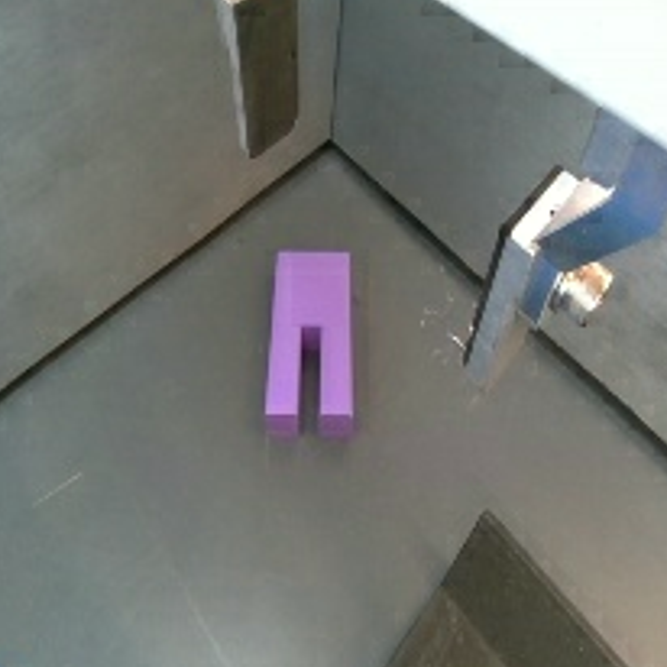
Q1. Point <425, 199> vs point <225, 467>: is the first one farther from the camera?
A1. Yes.

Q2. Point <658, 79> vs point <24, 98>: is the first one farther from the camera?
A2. No.

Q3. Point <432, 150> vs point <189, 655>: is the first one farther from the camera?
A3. Yes.

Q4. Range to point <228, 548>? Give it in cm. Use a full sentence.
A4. Along the camera's viewing axis, point <228, 548> is 28.4 centimeters out.

